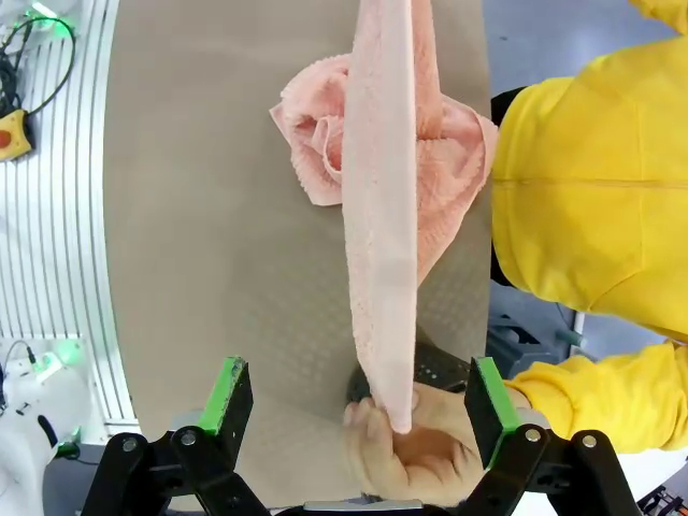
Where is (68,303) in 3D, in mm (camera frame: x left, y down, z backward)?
(530, 72, -611)

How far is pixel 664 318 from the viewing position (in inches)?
13.81

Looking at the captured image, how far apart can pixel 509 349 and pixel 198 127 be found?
1243 millimetres

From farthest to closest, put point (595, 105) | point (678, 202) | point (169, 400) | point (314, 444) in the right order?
point (314, 444)
point (169, 400)
point (595, 105)
point (678, 202)

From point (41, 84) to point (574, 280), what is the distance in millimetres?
995

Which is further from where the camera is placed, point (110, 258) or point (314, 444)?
point (314, 444)

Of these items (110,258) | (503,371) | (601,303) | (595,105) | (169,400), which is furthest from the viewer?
(503,371)

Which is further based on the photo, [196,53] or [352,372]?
[352,372]

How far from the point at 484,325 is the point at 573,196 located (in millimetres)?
280

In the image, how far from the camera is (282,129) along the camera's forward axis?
51.8cm

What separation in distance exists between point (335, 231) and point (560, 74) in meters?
1.74

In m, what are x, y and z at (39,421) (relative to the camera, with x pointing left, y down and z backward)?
(0.495, 0.253, -0.452)

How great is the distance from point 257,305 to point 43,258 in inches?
18.08

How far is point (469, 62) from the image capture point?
56.0 cm

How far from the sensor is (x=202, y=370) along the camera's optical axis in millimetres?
547

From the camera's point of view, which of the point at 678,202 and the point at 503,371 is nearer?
the point at 678,202

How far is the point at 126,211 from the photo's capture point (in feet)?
1.60

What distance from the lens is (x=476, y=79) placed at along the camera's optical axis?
0.57 m

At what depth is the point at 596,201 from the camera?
16.36 inches

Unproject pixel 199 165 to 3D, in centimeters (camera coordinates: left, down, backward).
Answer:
(20.2, -14.0, -50.3)

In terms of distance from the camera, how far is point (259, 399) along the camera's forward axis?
573mm

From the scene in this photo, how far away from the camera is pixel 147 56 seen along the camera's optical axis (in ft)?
1.50

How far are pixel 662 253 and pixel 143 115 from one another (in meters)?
0.69
